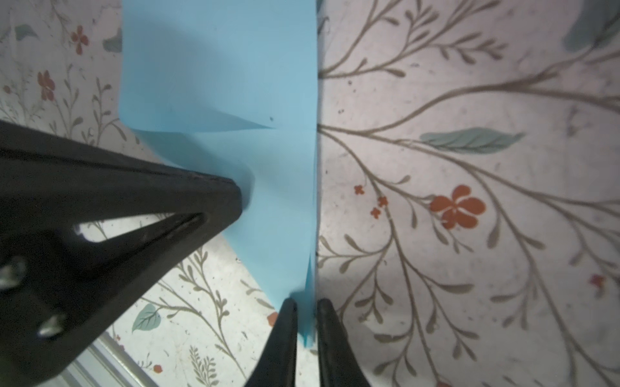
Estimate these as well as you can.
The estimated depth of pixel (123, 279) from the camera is 78mm.
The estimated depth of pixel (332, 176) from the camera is 88mm.
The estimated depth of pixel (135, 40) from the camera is 113mm.
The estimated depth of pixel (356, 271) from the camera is 90mm.
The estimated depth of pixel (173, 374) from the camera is 138mm.
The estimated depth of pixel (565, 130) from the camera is 64mm.
